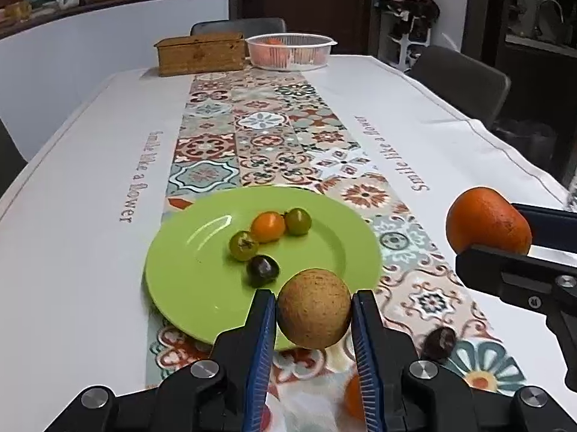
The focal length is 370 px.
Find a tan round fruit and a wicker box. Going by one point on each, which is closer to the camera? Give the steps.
Tan round fruit: pixel (315, 298), depth ≈ 11.5 cm
Wicker box: pixel (198, 52), depth ≈ 93.8 cm
Compare the depths: 11.5 < 93.8
Closer: tan round fruit
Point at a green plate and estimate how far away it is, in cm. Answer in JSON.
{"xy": [198, 287], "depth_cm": 31.1}
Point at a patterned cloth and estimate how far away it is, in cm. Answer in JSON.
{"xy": [252, 128], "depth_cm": 63.0}
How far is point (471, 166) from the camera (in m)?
0.543
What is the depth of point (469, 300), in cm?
31.5
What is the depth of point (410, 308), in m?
0.310
